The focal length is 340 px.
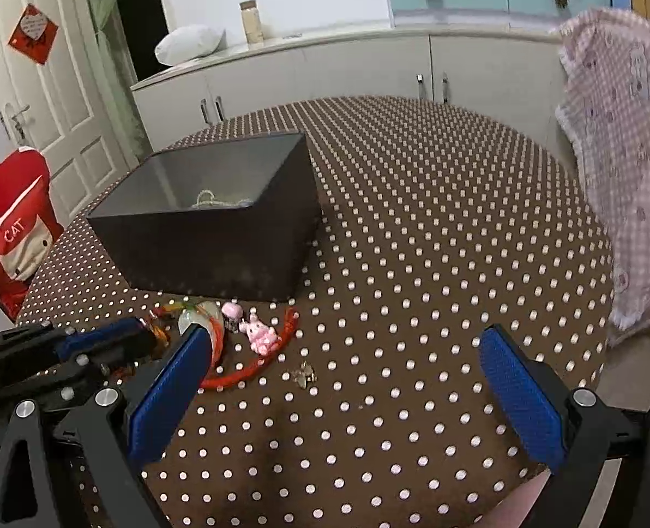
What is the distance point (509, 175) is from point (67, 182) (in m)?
2.11

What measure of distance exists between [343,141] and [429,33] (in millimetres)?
672

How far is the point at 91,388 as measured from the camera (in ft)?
0.40

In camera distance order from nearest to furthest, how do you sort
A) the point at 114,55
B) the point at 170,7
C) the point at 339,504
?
the point at 339,504 < the point at 170,7 < the point at 114,55

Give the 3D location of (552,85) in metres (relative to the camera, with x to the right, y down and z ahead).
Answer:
(0.655, -0.503, 0.705)

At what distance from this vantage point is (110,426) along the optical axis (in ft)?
0.19

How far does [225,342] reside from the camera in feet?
0.60

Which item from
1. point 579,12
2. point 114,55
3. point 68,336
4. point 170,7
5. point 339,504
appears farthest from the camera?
point 114,55

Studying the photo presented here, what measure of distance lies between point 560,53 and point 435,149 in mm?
789

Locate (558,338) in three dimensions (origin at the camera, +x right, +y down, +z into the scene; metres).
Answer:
(0.116, 0.041, 0.138)

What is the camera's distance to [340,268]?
0.682 feet

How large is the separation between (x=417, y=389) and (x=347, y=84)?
0.96 meters

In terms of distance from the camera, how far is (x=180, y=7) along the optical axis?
3.932 feet

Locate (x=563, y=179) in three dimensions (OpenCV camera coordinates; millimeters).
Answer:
(202, -68, 227)

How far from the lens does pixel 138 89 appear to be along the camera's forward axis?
41.99 inches

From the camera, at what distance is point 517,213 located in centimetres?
21.0

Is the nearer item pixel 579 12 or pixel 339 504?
pixel 339 504

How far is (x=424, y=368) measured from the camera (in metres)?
0.15

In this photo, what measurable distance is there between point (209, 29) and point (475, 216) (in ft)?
5.03

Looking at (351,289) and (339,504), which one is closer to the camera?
(339,504)

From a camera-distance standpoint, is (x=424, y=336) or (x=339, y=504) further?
(x=424, y=336)

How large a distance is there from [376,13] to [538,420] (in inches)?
57.20

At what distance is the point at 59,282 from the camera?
257 mm
